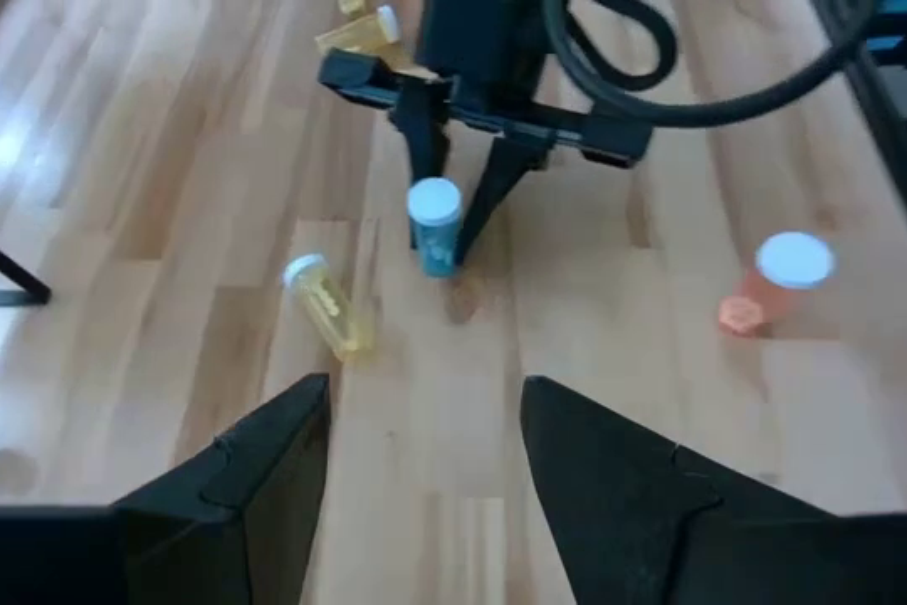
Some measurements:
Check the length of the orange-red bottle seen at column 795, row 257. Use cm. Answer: 6.4 centimetres.
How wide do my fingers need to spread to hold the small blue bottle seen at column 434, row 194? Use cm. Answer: 2.3 centimetres.
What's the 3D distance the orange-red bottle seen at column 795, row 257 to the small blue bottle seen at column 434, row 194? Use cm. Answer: 16.4 centimetres.
